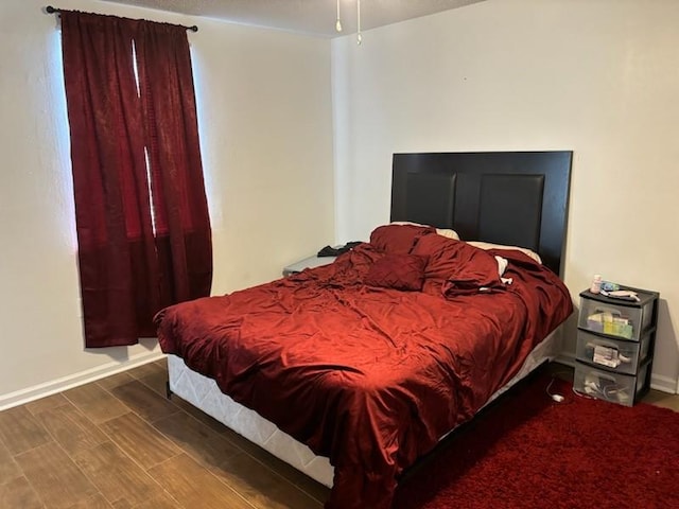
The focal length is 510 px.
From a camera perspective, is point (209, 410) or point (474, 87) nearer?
point (209, 410)

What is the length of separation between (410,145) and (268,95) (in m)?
1.18

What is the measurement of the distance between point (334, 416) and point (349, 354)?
298mm

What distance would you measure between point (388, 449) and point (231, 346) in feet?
2.90

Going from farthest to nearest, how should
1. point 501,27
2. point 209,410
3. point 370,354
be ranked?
point 501,27 > point 209,410 > point 370,354

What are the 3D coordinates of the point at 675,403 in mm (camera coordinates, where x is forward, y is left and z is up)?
(2875, -1879, -834)

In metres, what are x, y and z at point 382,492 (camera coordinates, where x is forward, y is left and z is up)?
(1.86, -0.16, -0.86)

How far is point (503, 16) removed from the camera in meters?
3.34

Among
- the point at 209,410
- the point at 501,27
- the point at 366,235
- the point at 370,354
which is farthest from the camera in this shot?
the point at 366,235

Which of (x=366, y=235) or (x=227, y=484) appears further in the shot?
(x=366, y=235)

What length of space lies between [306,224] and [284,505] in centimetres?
270

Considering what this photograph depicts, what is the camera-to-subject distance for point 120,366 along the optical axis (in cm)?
344

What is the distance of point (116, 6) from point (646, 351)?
147 inches

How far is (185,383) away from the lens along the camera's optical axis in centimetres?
282

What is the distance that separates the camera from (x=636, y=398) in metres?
2.86

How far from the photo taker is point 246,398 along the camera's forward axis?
2256 mm

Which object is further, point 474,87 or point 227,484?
point 474,87

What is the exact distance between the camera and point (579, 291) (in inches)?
129

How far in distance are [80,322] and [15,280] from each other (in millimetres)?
466

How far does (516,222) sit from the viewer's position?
134 inches

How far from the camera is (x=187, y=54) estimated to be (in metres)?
3.46

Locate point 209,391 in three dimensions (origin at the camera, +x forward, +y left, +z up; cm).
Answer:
(264, 67, -71)

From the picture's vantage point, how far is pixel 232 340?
237 centimetres
